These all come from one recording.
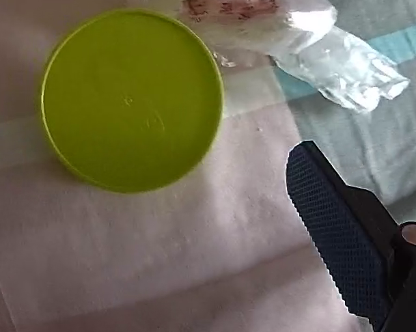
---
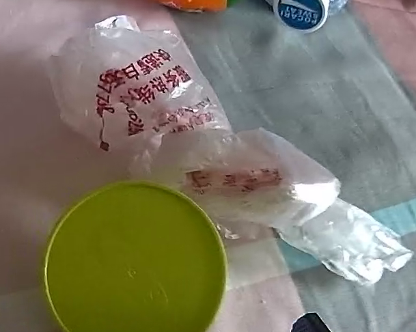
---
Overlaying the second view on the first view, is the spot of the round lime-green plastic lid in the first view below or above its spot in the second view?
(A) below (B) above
B
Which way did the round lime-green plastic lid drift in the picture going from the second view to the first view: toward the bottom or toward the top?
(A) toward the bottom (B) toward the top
B
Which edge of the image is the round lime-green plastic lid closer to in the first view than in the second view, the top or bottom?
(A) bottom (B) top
B
